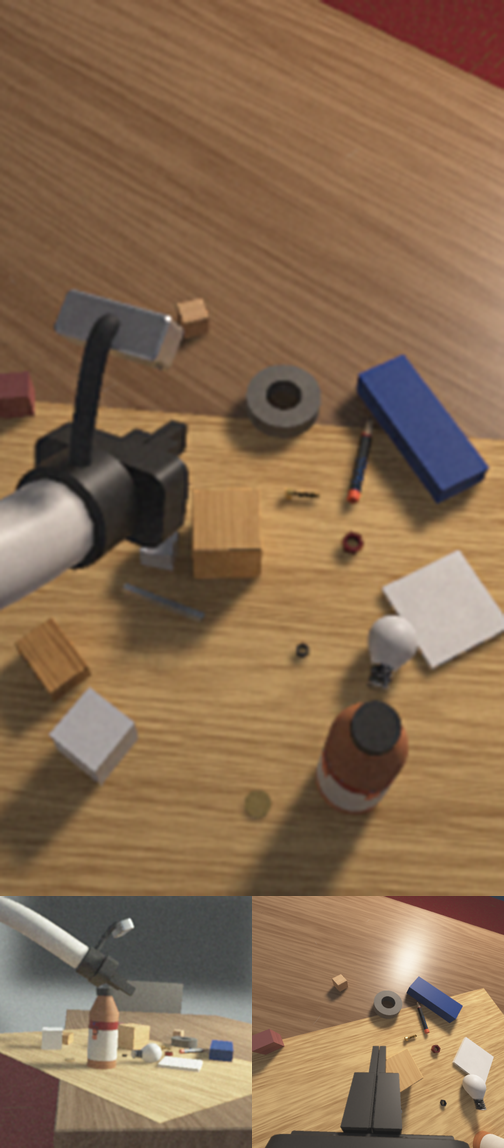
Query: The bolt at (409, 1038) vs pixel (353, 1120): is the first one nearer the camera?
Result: Nope.
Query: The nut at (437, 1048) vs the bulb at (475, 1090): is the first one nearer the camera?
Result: Nope.
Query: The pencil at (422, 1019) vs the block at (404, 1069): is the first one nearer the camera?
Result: Nope.
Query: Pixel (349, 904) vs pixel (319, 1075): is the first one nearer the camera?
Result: Nope.
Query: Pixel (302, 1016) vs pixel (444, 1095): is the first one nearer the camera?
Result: Nope.
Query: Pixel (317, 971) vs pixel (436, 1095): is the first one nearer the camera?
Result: Nope.
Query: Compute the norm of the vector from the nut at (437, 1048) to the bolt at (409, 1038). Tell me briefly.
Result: 0.067 m or so.
